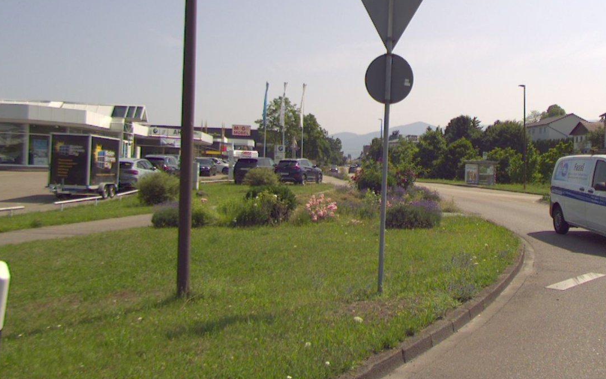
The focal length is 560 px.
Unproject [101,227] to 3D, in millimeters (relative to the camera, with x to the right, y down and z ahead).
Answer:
(-4927, 886, 14563)

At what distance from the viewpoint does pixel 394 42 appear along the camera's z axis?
658 cm

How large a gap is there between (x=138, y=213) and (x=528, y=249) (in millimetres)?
11961

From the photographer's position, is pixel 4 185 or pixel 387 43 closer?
pixel 387 43

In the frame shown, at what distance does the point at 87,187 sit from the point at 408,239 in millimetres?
16914

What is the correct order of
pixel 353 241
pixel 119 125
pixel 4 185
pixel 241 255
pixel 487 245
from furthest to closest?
pixel 119 125 > pixel 4 185 > pixel 353 241 > pixel 241 255 > pixel 487 245

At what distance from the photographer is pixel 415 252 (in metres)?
9.30

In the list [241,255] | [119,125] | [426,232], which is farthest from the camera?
[119,125]

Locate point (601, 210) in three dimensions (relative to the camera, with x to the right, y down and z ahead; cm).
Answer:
(616, 43, 1096)

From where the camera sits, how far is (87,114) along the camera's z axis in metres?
45.3

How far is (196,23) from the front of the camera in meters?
6.68

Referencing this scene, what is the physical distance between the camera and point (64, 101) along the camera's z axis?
171 ft

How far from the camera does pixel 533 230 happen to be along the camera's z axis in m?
13.5

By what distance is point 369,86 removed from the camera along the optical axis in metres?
6.74

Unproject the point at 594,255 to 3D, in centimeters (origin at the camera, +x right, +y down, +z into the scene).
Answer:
(519, 114, 949)

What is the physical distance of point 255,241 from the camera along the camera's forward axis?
1101 cm

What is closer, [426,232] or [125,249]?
[125,249]

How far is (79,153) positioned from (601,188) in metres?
19.8

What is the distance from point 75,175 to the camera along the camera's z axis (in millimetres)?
23732

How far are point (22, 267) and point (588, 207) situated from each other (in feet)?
35.6

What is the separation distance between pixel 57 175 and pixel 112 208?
6634 mm

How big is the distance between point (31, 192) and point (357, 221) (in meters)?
18.0

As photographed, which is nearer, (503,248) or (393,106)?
(393,106)
